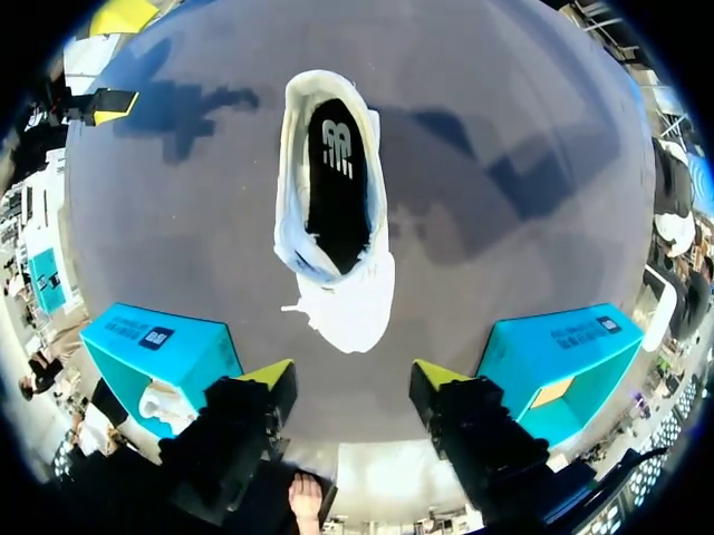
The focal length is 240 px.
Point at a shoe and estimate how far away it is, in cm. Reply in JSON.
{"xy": [330, 206], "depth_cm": 22.3}
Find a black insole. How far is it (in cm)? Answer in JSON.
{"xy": [336, 149], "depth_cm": 19.9}
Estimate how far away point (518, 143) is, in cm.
21.2
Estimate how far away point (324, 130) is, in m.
0.192
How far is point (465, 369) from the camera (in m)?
0.340
